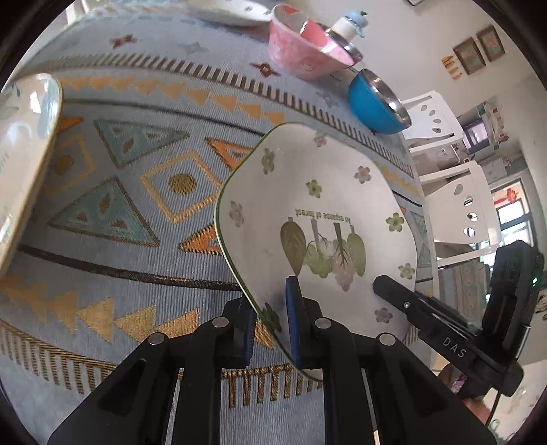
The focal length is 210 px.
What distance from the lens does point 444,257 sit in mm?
610

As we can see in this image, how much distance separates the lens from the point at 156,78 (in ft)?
0.463

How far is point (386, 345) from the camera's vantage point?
0.197 feet

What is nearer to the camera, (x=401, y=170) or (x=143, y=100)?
(x=143, y=100)

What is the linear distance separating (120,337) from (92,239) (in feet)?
0.202

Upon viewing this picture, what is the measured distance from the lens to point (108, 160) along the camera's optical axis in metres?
0.109

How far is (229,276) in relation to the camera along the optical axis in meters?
0.132

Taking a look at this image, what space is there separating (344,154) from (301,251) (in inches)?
4.16

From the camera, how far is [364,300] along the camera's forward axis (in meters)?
0.164

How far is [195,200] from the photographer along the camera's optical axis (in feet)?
0.440

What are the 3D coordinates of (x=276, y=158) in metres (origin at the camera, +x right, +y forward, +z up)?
(0.004, 0.148, 0.051)

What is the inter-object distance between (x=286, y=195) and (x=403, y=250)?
0.451 feet

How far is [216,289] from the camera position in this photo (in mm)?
125

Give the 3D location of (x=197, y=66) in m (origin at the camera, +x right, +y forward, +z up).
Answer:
(-0.080, 0.167, 0.175)

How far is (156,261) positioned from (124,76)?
0.182 metres

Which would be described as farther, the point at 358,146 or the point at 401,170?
the point at 401,170

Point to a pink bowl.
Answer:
(301, 47)
